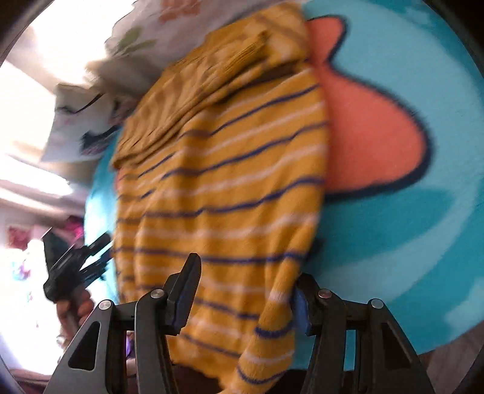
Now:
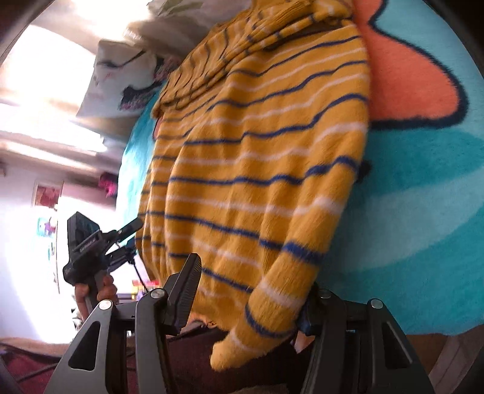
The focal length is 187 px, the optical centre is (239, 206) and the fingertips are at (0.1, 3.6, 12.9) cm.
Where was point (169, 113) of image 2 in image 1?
[127, 168]
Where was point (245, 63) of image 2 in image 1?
[196, 123]
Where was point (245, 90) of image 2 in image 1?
[198, 156]
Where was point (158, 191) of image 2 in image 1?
[127, 257]
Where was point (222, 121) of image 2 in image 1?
[177, 194]
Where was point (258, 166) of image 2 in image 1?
[217, 243]
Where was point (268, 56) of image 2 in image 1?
[219, 110]
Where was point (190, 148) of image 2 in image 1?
[151, 220]
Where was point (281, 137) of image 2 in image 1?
[237, 214]
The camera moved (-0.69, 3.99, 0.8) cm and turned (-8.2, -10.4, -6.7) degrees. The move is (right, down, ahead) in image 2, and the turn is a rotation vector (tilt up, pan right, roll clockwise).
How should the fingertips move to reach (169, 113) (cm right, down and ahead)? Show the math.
In image 1: (127, 168)
Lens distortion: too large to triangulate
Depth ≈ 27.1 cm
Right of the camera ≈ -11.8 cm
Down from the camera ≈ -15.8 cm
Offset = (right, down, depth) - fingertips = (-11.8, -15.8, 27.1) - (0.1, 3.6, 12.9) = (-11.9, -19.4, 14.2) cm
Would the fingertips close on that exact spot? no
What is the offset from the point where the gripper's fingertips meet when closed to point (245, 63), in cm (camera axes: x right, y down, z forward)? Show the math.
In image 1: (196, 123)
Lens distortion: too large to triangulate
Depth ≈ 15.7 cm
Right of the camera ≈ 0.7 cm
Down from the camera ≈ -15.4 cm
Offset = (right, down, depth) - fingertips = (0.7, -15.4, 15.7) - (0.1, 3.6, 12.9) = (0.6, -19.0, 2.8) cm
Would the fingertips close on that exact spot? no
